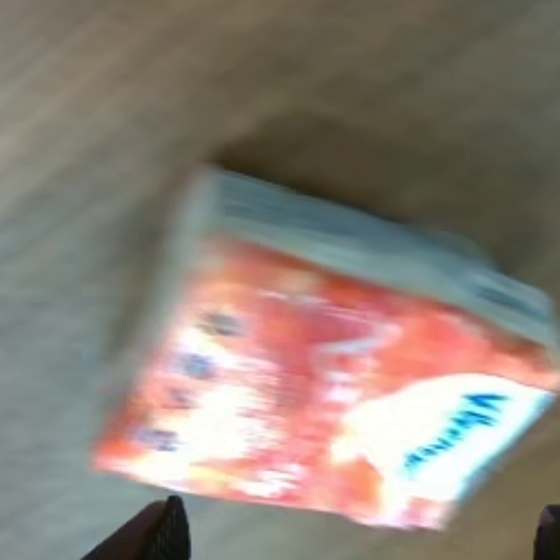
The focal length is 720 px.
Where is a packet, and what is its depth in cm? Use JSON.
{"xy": [350, 361], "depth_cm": 11.5}
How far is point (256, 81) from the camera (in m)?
0.12
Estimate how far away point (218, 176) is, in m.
0.12
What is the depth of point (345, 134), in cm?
12.9
